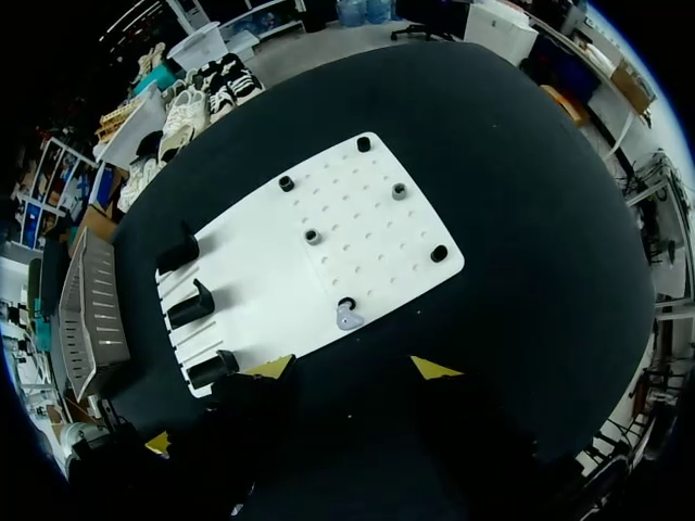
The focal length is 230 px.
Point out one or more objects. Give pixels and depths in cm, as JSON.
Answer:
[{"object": "loose earbud", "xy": [350, 319], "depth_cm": 14.1}]

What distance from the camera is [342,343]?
17.9cm

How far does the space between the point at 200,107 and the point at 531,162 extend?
94.8 cm

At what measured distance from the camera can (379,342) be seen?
0.576ft

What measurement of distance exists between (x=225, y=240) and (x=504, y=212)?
0.887 ft

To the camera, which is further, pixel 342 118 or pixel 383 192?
pixel 342 118

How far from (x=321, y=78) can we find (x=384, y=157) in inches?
7.33

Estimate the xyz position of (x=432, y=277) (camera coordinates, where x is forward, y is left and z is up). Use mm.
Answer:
(171, -63, -4)

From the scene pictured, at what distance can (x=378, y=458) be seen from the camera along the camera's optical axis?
158 millimetres

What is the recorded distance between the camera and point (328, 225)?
18.7 cm

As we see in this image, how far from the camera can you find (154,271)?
21.7 centimetres

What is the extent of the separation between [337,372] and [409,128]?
24.8 cm

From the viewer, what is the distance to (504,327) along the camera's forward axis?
0.164 m

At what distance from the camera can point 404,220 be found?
18.0cm

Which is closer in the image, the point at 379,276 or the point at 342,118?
the point at 379,276

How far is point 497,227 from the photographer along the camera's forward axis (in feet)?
0.581

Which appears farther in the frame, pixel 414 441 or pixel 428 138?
pixel 428 138

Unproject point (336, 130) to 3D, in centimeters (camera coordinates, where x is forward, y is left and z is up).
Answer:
(21.2, 1.7, 15.2)
